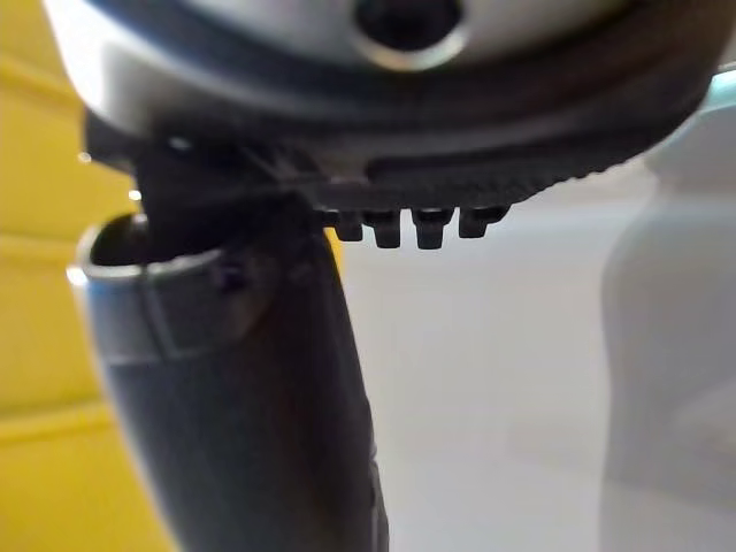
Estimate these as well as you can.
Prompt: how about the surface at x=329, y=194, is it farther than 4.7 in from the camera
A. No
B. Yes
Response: A. No

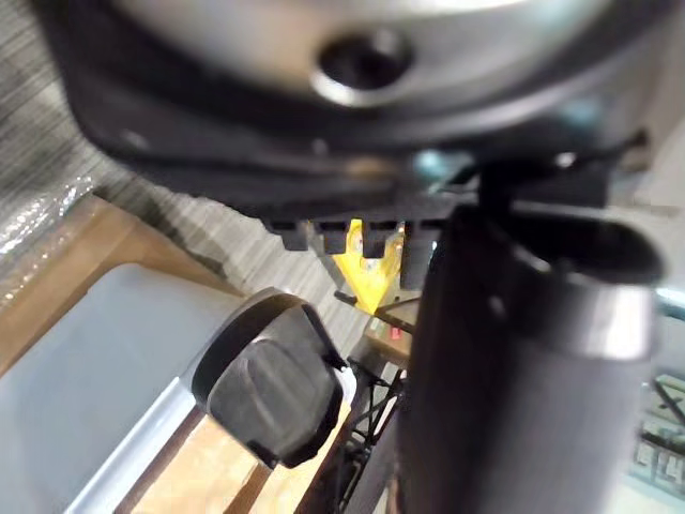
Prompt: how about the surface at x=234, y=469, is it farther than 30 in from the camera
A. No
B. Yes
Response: A. No

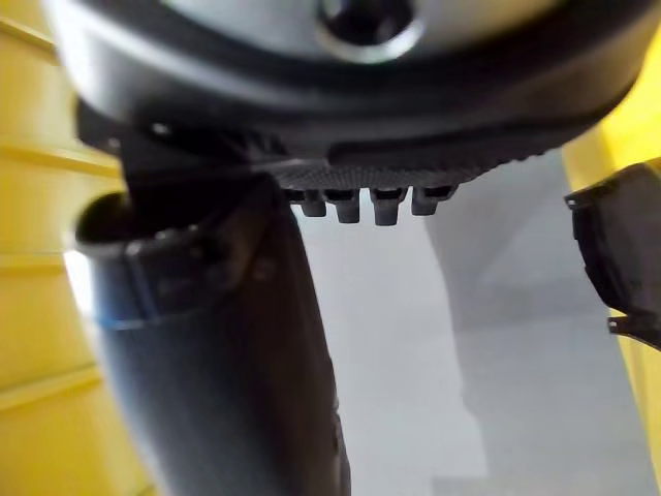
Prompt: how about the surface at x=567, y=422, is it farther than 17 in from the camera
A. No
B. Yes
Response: A. No

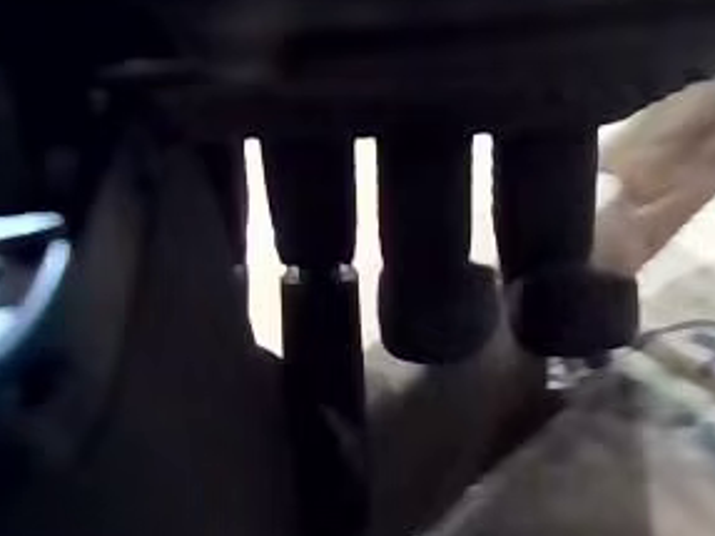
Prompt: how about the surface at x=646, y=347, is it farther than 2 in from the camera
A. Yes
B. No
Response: A. Yes

